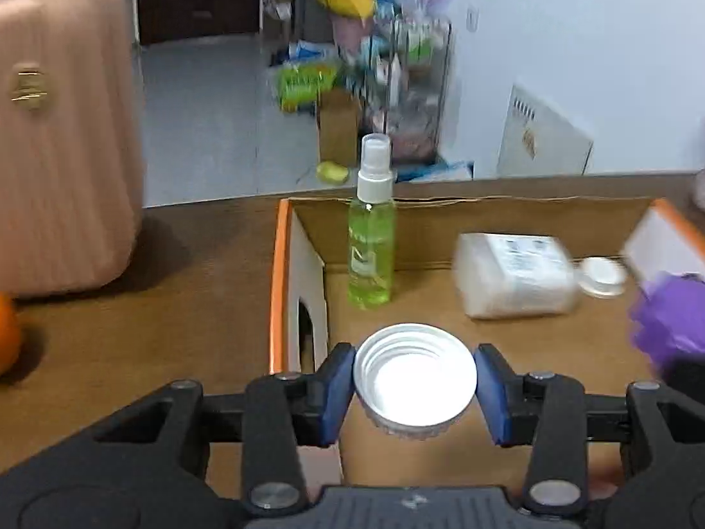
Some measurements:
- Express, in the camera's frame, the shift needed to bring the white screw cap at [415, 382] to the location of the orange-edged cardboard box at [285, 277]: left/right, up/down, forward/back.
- 7.5 cm left, then 1.7 cm up, then 13.7 cm forward
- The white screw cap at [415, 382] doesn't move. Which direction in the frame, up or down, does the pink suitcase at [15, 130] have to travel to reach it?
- Down
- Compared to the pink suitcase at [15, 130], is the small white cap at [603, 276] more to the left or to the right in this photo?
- Right
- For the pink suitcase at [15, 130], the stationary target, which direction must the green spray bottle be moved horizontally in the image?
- Left
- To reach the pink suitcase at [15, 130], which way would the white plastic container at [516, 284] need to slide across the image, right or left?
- Left
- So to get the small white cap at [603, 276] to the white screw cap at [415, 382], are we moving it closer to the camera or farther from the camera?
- Closer
